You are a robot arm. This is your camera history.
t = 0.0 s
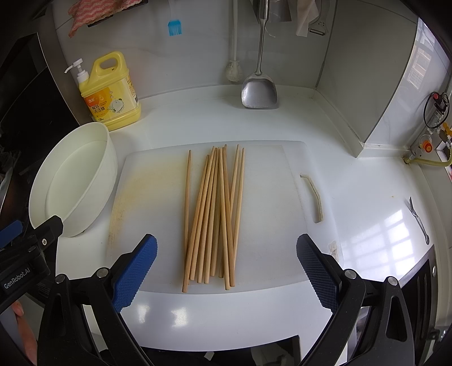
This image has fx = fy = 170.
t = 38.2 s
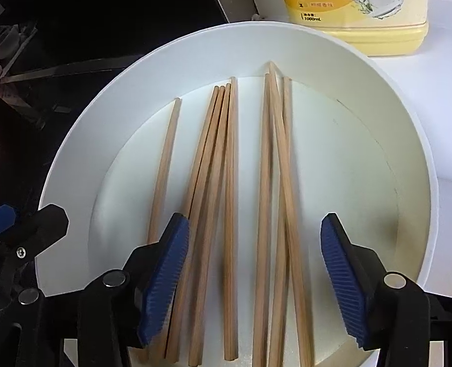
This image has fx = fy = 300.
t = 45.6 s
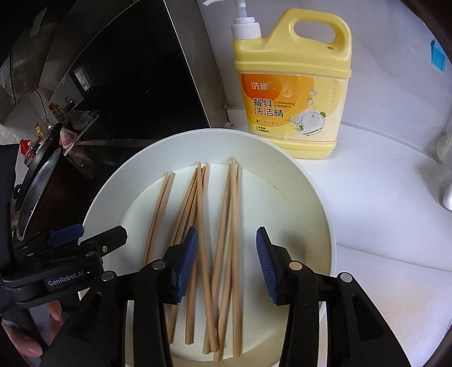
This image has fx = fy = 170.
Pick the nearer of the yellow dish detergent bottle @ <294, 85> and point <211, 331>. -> Looks like point <211, 331>.
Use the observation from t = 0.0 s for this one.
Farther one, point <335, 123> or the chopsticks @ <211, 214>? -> Point <335, 123>.
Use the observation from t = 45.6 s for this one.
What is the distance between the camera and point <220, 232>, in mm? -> The depth is 192 mm.
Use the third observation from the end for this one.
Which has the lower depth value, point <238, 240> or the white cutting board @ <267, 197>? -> Point <238, 240> is closest.
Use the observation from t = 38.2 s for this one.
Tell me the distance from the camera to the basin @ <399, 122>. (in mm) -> Its depth is about 153 mm.
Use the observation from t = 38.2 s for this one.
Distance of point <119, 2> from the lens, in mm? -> Around 299 mm.
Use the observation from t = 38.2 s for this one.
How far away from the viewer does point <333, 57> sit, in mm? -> I'd say 190 mm.
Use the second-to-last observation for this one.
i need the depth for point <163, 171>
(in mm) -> Approximately 258 mm.
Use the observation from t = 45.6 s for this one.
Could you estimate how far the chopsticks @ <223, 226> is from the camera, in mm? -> Its depth is about 196 mm.
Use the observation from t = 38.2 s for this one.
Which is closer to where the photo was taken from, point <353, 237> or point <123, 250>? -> Point <353, 237> is nearer.
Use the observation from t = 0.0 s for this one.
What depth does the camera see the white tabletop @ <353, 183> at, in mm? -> 311 mm, roughly.
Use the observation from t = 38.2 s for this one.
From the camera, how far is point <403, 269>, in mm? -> Approximately 139 mm.
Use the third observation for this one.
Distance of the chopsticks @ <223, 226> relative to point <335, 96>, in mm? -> That's roughly 203 mm.
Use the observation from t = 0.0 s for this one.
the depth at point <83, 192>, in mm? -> Roughly 278 mm from the viewpoint.
